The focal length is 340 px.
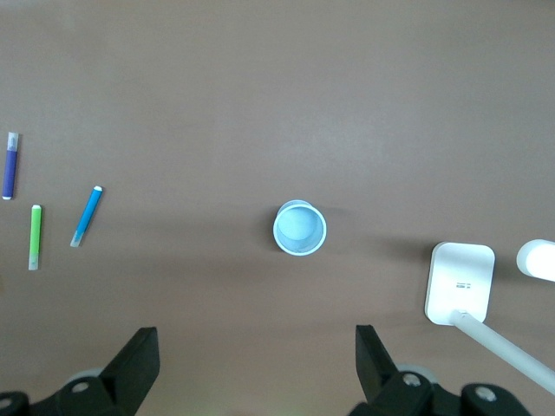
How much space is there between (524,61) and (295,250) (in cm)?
56.6

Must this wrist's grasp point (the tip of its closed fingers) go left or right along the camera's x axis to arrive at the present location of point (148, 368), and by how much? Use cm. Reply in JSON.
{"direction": "left", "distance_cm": 4.4}

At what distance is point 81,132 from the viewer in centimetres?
65.4

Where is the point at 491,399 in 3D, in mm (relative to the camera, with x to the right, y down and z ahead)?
(58, 52, 92)

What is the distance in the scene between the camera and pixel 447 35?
630 millimetres

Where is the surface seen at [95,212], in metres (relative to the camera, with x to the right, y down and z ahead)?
(-0.369, 0.007, 0.670)

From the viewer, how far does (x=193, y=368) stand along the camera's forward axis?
703 mm

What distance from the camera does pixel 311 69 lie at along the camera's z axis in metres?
0.64

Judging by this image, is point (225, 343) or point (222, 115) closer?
point (222, 115)

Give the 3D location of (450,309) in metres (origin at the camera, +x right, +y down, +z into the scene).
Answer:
(0.342, 0.201, 0.667)

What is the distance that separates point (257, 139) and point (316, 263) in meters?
0.27

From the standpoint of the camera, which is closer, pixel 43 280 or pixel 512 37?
pixel 512 37

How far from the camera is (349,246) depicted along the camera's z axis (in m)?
0.67

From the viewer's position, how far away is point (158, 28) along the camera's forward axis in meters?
0.63

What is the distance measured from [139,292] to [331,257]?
400mm

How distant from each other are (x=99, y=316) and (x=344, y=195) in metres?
0.56

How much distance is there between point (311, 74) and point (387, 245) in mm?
367

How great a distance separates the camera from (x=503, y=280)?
678mm

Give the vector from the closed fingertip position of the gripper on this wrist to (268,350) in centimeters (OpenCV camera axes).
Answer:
(-1.2, 23.5, 53.4)

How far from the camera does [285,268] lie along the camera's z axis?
679 millimetres

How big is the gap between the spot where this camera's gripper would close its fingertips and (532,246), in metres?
0.33

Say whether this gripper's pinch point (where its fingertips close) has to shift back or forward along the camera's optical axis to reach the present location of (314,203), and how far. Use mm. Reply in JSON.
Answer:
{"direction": "forward", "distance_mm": 502}

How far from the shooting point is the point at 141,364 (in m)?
0.13

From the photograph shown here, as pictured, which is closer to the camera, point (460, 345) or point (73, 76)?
point (73, 76)

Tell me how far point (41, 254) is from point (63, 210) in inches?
4.15
